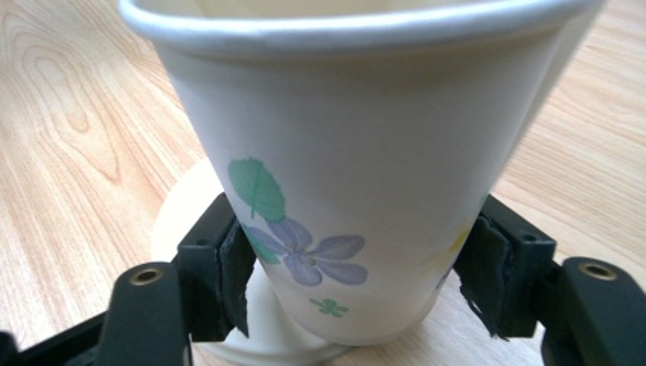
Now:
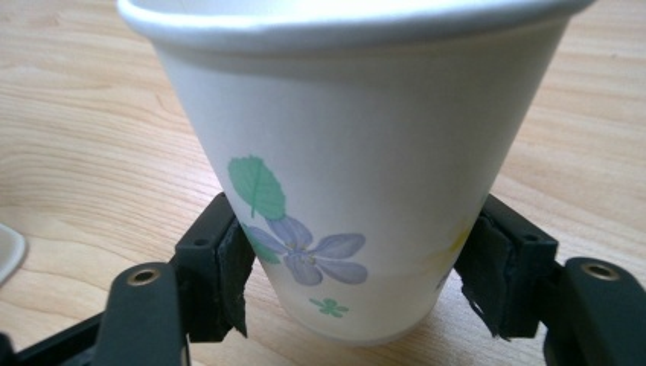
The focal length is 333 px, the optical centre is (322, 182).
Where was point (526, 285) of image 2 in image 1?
on the gripper
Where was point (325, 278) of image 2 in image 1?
moved
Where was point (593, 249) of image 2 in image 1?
out of view
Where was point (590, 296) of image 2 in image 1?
on the gripper
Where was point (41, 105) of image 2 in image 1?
hidden
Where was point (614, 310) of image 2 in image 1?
on the gripper
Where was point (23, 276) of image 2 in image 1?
hidden
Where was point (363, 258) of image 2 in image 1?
moved
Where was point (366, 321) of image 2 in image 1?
moved
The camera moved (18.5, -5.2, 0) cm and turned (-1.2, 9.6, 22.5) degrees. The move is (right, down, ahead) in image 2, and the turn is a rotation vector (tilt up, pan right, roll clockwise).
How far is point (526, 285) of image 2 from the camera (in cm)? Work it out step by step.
Match in image 1: it moves with the camera, so can't triangulate
Depth ≈ 6.9 cm
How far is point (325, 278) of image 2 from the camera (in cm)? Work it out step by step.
Match in image 1: it moved, so can't triangulate
Depth ≈ 6.6 cm
